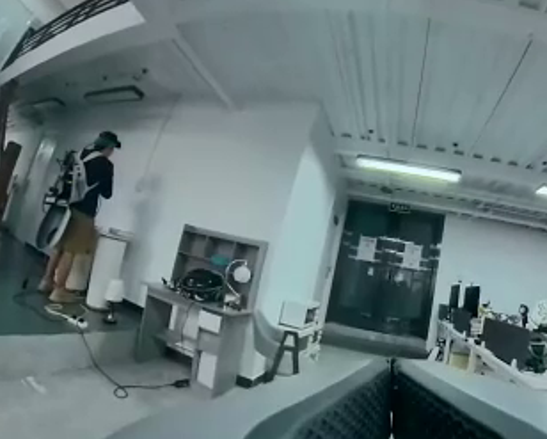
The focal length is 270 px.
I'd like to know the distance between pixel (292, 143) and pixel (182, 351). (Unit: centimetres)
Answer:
Estimated: 242.9 centimetres.
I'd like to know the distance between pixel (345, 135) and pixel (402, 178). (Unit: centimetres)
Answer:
Estimated: 131.7 centimetres.
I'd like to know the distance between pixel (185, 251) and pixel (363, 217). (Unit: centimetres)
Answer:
Estimated: 335.5 centimetres.
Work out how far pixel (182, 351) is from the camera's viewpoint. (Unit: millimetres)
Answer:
2752 millimetres from the camera.
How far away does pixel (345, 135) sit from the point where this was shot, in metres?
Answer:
That's 3.598 metres.
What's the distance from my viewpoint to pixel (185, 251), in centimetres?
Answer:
Close to 296.8 centimetres.
